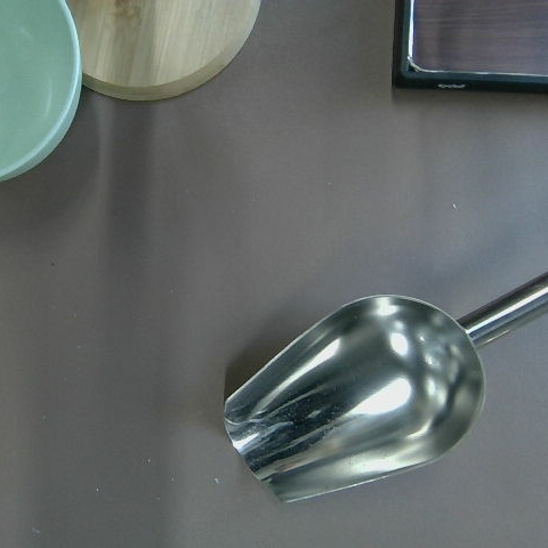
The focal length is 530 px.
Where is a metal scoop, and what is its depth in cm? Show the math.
Position in the image: (361, 394)
Opposite edges: (381, 296), (435, 457)
Apparent size = sqrt((435 - 381)**2 + (457 - 296)**2) = 170 px
Actual size ~ 9.3 cm
Distance = focal length * actual size / apparent size = 530 * 9.3 / 170 = 29.0 cm
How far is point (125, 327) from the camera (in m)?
0.334
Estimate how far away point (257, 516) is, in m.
0.328
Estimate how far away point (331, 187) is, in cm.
33.1
